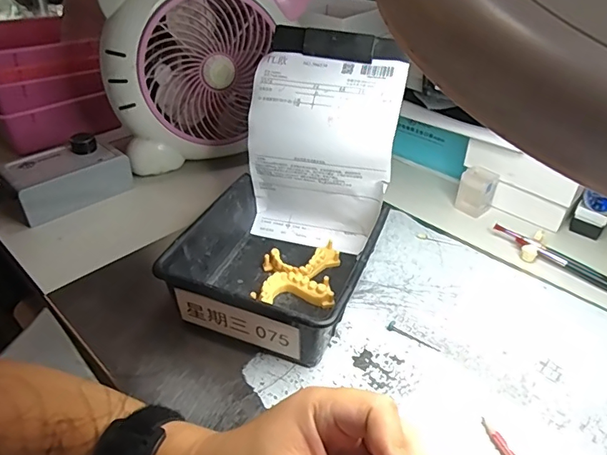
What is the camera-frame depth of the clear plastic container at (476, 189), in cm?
58.5
